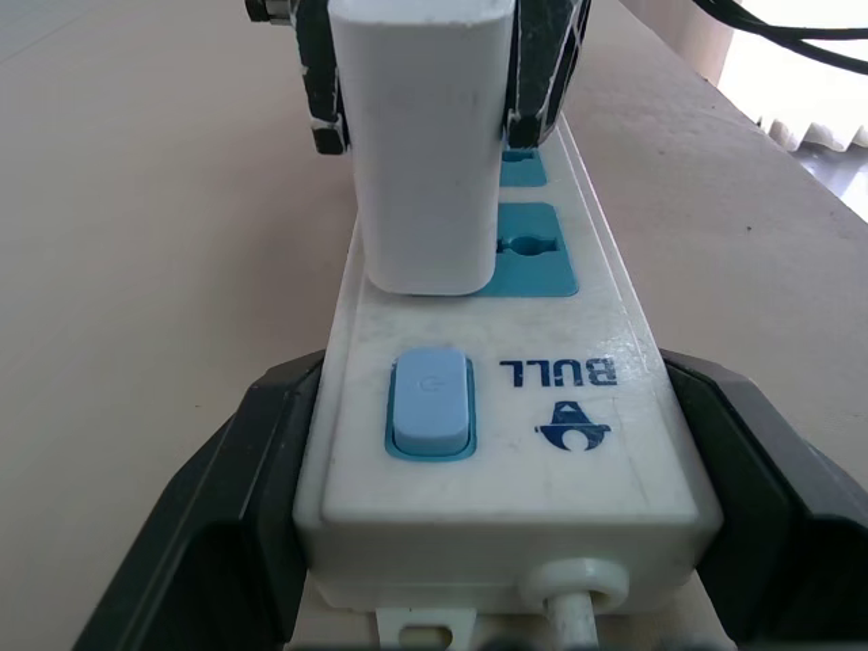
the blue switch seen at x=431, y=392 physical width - 0.5 inches
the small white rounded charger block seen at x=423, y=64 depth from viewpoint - 2.8 inches
